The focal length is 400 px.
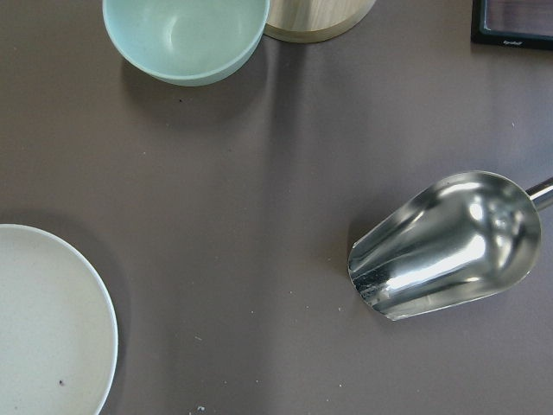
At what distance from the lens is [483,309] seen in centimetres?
34.1

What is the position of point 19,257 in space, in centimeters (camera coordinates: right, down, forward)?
(-22.7, 4.5, 35.0)

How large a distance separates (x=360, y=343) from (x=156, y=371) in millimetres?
176

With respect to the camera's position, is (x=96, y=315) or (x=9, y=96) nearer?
(x=96, y=315)

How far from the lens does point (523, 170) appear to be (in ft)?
1.161

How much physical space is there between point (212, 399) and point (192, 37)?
1.053 ft

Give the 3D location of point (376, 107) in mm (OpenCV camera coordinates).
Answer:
(90, -90, 364)

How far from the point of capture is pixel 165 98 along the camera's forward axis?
1.217 ft

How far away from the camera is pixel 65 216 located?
361 millimetres

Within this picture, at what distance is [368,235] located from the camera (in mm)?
333

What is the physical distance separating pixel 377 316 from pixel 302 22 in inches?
10.67

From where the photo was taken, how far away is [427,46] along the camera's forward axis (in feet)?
1.211

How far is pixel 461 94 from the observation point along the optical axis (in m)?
0.363

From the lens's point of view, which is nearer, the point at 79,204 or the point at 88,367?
the point at 88,367

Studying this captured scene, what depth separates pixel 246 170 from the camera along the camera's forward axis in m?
0.361

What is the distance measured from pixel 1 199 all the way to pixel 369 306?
34.5 centimetres
